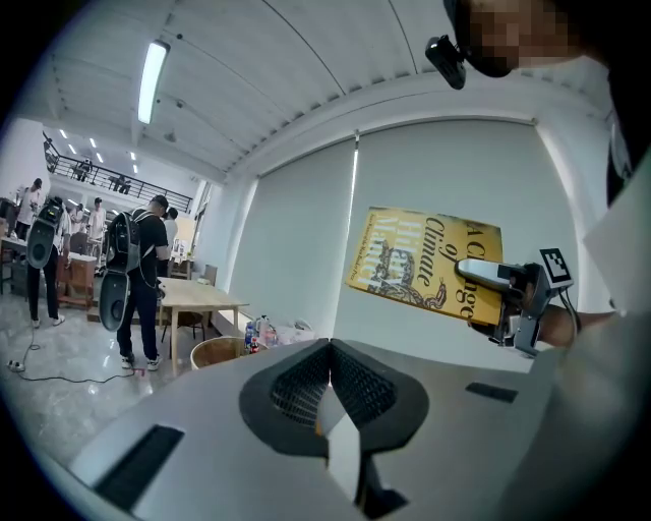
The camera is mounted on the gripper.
Q: distance between the book located at (422, 265) and pixel (237, 224) (meters)?
=> 2.375
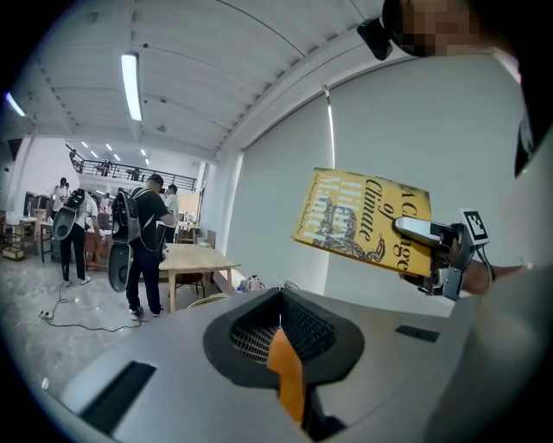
Q: distance between pixel (387, 192) and the book located at (364, 221) (meters)?
=> 0.084
